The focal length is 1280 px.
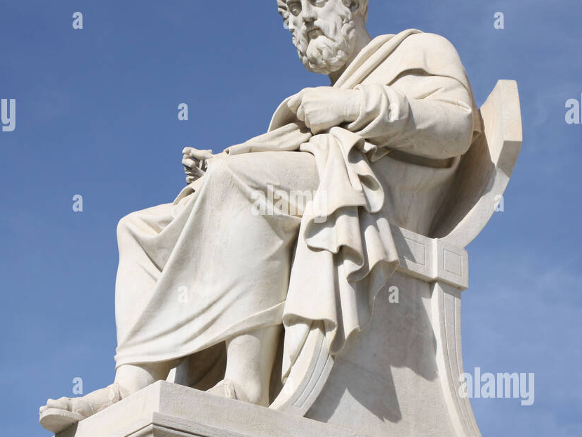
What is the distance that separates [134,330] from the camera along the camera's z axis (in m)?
6.12

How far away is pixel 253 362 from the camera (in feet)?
19.3

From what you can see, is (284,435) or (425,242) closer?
(284,435)

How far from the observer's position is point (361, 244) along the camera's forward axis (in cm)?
585

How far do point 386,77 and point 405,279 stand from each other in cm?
113

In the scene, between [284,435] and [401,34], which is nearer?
[284,435]

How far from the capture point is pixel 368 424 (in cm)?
590

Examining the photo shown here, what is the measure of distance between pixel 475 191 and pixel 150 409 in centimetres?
240

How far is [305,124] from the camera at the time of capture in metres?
6.56

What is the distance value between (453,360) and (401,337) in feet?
1.07

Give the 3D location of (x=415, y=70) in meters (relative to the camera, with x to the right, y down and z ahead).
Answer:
(0.66, -0.78, 6.72)

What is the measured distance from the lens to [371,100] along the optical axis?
613 cm

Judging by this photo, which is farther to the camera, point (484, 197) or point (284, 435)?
point (484, 197)

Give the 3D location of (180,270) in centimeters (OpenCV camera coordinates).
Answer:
(-53, 25, 607)

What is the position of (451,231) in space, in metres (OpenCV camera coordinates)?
(0.84, 0.07, 6.73)

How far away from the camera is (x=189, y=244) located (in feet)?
19.9

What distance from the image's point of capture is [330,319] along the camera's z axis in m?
5.71

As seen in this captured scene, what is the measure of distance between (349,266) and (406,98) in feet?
3.10

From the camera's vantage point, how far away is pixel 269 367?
235 inches

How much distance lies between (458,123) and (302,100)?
0.79 meters

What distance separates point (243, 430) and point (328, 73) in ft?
7.96
